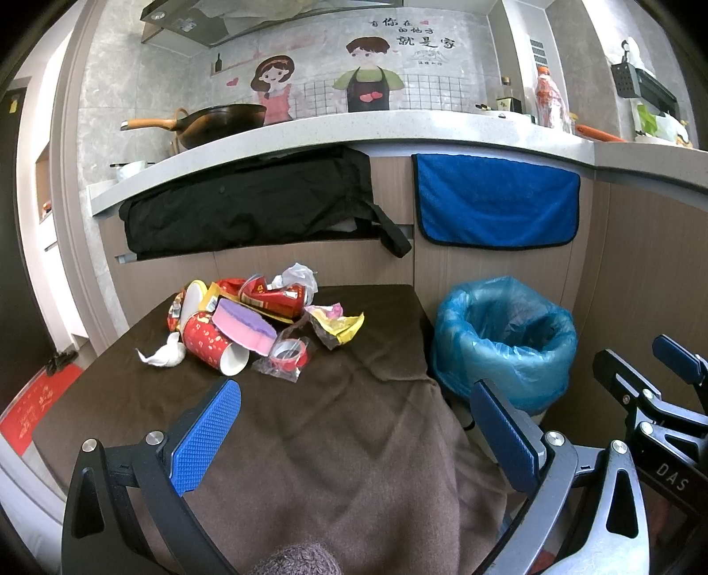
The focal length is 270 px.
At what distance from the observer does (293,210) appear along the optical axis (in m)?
0.49

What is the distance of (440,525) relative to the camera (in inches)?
5.70

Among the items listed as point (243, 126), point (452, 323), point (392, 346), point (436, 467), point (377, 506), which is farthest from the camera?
point (243, 126)

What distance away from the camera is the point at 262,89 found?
82.8 centimetres

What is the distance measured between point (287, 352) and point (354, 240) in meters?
0.26

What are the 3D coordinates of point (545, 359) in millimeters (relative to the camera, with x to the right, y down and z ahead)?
(253, 81, 290)

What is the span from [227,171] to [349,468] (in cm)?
55.2

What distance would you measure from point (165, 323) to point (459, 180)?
62.1cm

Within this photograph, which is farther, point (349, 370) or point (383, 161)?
point (383, 161)

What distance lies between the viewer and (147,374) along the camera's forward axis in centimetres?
31.0

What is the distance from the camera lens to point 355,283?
1.788 ft

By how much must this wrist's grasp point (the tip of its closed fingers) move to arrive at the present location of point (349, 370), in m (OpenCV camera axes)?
(-0.006, 0.051, 0.187)

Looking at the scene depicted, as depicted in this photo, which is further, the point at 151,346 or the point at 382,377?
the point at 151,346

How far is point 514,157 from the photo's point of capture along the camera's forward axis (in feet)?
1.31

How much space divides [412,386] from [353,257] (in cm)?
30.2

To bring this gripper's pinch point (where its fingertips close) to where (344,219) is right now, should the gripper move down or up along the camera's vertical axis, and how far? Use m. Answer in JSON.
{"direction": "up", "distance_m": 0.180}

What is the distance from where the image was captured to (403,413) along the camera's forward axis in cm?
25.3

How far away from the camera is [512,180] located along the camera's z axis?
40.3 centimetres

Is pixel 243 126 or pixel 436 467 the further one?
pixel 243 126

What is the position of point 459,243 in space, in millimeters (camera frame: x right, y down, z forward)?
(195, -102, 472)

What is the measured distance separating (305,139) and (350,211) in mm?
155

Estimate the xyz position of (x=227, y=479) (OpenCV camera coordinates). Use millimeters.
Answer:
(-114, 161, 184)

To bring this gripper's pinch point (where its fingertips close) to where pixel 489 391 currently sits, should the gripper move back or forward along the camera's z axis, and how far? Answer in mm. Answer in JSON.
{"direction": "back", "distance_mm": 39}

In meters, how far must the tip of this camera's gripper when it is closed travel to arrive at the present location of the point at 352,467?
0.13

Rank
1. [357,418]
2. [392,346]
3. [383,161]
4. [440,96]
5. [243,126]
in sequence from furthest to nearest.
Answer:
[440,96] → [243,126] → [383,161] → [392,346] → [357,418]

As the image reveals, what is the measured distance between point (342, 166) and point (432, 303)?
0.32 metres

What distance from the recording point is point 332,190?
46.2 cm
